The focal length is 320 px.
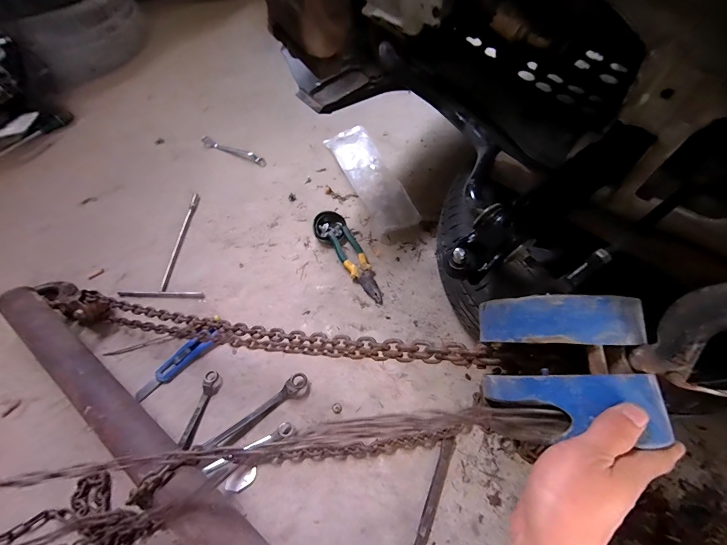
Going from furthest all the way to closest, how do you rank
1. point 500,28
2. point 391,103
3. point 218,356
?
point 391,103
point 218,356
point 500,28

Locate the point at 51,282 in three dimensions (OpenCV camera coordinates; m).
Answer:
(-0.686, 0.023, 0.713)

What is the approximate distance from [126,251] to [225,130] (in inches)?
18.77

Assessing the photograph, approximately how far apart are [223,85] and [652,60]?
1.18 m

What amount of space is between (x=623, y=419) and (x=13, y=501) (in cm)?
86.4

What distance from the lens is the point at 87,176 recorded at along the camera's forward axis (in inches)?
34.80

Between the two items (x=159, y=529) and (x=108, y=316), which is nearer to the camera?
(x=159, y=529)

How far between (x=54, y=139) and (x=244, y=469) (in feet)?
3.70

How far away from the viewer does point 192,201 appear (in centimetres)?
84.1

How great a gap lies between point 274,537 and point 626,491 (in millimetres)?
497

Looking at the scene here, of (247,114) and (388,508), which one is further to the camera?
(247,114)

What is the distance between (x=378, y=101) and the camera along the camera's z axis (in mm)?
1026

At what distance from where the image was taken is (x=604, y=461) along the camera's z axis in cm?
21.2

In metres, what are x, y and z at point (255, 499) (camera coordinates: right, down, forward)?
(-0.175, 0.366, 0.523)

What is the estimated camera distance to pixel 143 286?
0.72 meters

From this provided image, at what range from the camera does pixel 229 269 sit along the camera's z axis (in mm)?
748

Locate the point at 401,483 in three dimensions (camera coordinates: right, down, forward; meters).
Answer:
(0.062, 0.345, 0.530)

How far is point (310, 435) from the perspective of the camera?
378 millimetres

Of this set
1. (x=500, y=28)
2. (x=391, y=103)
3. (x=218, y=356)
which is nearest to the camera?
(x=500, y=28)

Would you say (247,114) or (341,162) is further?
(247,114)

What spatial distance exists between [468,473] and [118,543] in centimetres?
55.4

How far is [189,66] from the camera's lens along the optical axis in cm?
115.1

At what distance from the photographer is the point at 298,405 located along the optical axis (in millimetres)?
594
